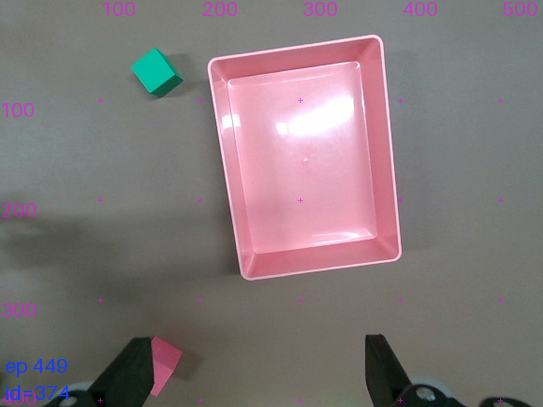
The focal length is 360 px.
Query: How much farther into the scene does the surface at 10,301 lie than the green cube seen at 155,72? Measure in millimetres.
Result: around 120 mm
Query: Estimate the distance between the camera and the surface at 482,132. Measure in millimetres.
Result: around 588 mm
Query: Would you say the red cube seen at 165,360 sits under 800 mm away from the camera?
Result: yep
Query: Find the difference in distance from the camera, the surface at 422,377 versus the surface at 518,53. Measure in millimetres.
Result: around 92 mm
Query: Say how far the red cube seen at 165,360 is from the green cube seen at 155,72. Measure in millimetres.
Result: around 484 mm
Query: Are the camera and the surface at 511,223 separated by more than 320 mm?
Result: yep
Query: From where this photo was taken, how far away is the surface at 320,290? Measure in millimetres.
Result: around 641 mm
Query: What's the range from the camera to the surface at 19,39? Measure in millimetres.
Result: around 598 mm
